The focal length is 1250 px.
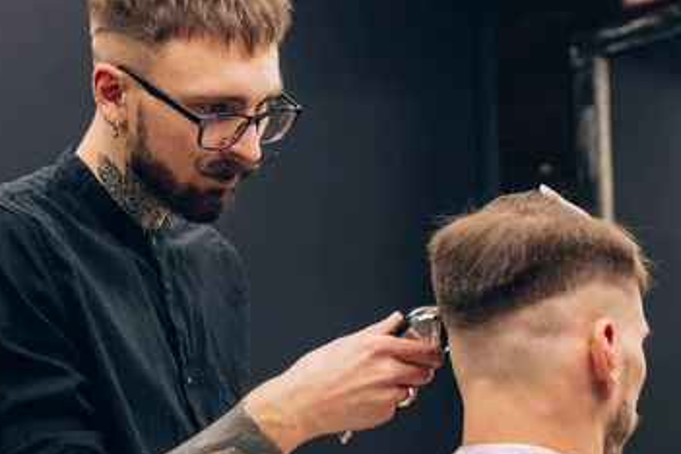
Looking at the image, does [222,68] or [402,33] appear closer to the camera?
[222,68]

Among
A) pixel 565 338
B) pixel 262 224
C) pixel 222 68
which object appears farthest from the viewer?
pixel 262 224

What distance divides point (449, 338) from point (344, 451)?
145 centimetres

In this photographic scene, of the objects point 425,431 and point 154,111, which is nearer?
point 154,111

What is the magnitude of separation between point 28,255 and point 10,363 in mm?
163

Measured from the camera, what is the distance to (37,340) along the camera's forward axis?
1.69 meters

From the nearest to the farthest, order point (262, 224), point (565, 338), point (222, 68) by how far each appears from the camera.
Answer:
1. point (565, 338)
2. point (222, 68)
3. point (262, 224)

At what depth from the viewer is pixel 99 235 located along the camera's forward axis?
6.13ft

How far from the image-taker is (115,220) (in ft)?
6.23

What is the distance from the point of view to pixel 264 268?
9.74 ft

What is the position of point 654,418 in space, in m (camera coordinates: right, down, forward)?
(0.83, 0.51, 3.26)

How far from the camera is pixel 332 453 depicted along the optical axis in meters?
3.03

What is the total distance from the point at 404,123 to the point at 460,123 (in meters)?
0.23

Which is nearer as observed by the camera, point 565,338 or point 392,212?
point 565,338

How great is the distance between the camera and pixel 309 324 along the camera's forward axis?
3.04 m

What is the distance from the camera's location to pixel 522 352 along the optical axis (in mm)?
1563

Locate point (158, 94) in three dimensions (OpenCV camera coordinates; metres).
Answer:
(-0.26, -0.19, 1.84)

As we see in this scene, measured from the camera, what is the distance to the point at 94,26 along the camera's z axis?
6.35 feet

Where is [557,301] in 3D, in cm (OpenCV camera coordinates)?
(27, 9, 157)

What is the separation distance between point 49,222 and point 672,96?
2.09m

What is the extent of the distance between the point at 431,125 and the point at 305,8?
50cm

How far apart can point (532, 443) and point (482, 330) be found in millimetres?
161

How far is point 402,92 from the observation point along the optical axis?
11.0ft
